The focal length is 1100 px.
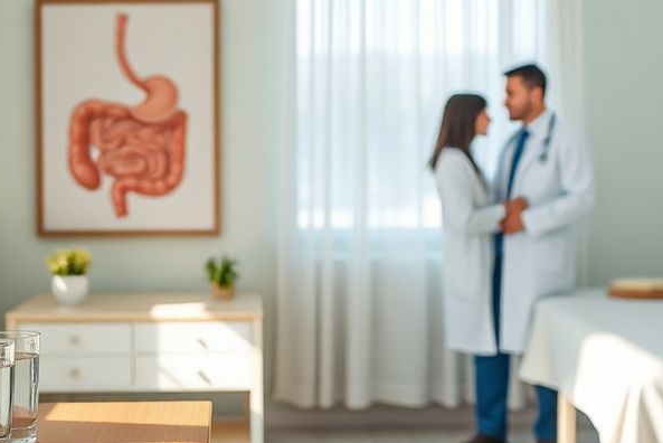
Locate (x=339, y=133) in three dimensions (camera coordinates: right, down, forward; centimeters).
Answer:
(3, -35, 449)

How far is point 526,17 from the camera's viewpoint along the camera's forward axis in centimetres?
457

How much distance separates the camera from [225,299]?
421 centimetres

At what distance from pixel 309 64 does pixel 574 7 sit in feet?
3.56

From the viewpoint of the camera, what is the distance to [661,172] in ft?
15.5

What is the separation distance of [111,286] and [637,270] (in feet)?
7.21

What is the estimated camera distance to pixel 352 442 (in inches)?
174

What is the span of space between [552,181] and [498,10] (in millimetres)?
783

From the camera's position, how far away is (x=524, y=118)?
168 inches

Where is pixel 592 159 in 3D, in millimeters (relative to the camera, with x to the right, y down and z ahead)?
(1053, -250, 4617)

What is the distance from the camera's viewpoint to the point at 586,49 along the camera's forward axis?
4.67 metres

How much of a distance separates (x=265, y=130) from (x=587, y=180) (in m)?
1.28

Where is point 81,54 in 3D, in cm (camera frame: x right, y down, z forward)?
(-101, -67, 440)

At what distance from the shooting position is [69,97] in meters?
4.40

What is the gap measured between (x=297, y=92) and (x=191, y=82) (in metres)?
0.43

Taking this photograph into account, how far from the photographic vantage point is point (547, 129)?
4235 millimetres

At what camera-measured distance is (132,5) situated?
4.40 meters

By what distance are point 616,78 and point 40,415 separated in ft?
11.6
